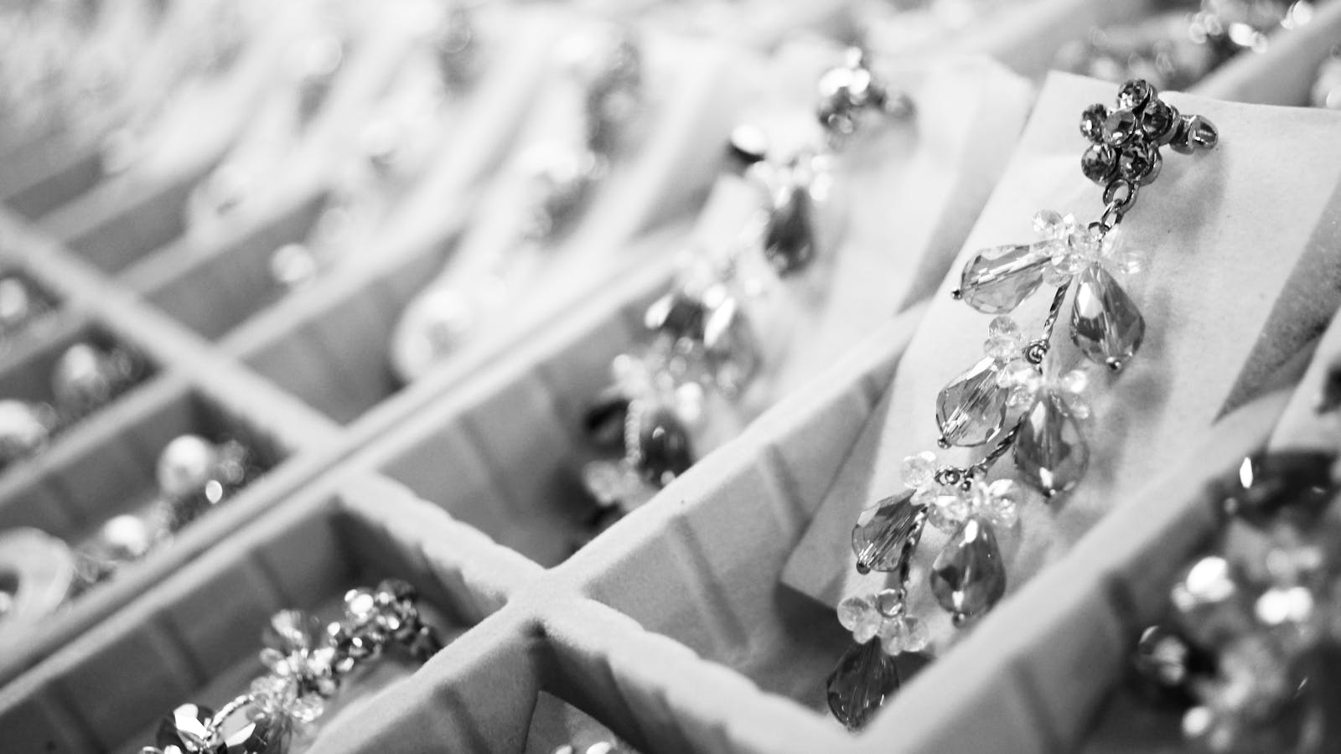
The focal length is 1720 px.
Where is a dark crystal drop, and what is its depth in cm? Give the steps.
Position in the image: (969, 570)
Edges: (962, 615), (978, 518)
Span in pixels = sqrt((978 - 962)^2 + (615 - 518)^2) = 98 px
True span ≈ 1.0 cm
Distance from the camera = focal length * true span / span in pixels = 1720 * 1.0 / 98 = 17.6 cm
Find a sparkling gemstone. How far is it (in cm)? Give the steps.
Position in the image: (1278, 488)
Edges: (1217, 498), (1331, 477)
Span in pixels = sqrt((1331 - 1217)^2 + (498 - 477)^2) = 116 px
True span ≈ 1.1 cm
Distance from the camera = focal length * true span / span in pixels = 1720 * 1.1 / 116 = 16.3 cm
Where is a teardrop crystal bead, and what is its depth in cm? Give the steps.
Position in the image: (1105, 319)
Edges: (1089, 265), (1120, 368)
Span in pixels = sqrt((1120 - 1089)^2 + (368 - 265)^2) = 108 px
True span ≈ 1.1 cm
Distance from the camera = focal length * true span / span in pixels = 1720 * 1.1 / 108 = 17.5 cm
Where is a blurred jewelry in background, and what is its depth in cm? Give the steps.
Position in the image: (723, 294)
Edges: (590, 528), (868, 64)
Span in pixels = sqrt((868 - 590)^2 + (528 - 64)^2) = 541 px
True span ≈ 7.4 cm
Distance from the camera = focal length * true span / span in pixels = 1720 * 7.4 / 541 = 23.5 cm
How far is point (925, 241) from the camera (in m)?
0.220
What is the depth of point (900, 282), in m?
0.221
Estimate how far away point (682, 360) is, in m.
0.237
